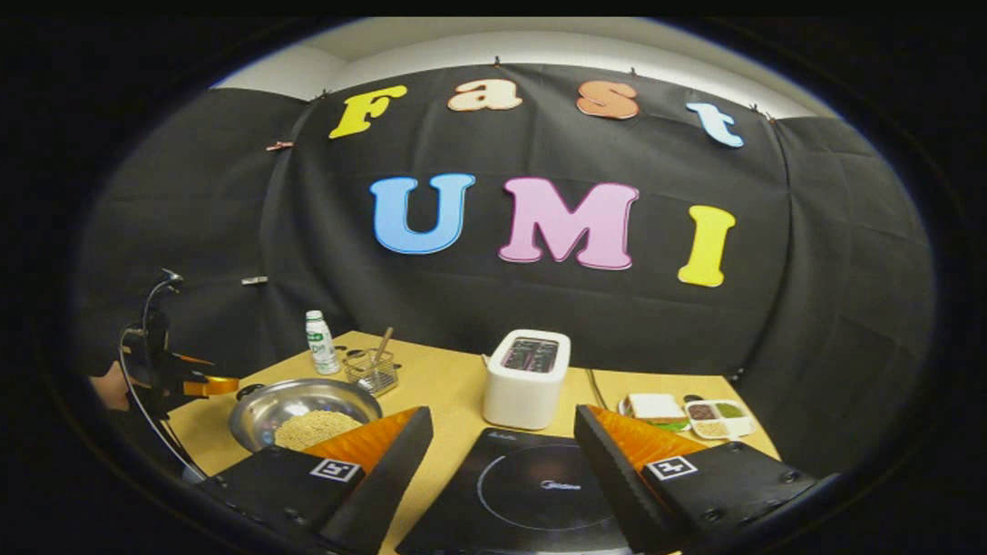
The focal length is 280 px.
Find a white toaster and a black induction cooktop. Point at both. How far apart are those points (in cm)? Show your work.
White toaster: pixel (527, 364), depth ≈ 42.4 cm
Black induction cooktop: pixel (520, 509), depth ≈ 23.5 cm
Offset across the image ≈ 16.8 cm
Depth offset = 42.4 − 23.5 = 18.9 cm
Distance = √(offset across the image² + depth offset²) = √(16.8² + 18.9²) = 25.3 cm
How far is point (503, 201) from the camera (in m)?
0.704
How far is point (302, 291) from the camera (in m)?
0.812
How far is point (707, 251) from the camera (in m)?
0.596
